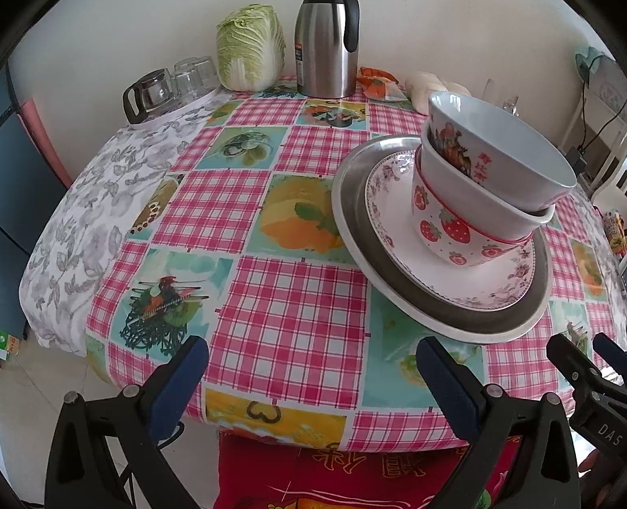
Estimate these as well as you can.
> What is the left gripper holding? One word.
Nothing
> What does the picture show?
Two black grippers are in front of a round table with a patterned cloth, holding stacked bowls on a metal plate, a cabbage, a steel jug and some glassware.
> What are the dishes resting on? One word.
Table
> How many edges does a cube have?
A cube has 12 edges.
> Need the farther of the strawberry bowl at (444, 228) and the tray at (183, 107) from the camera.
the tray
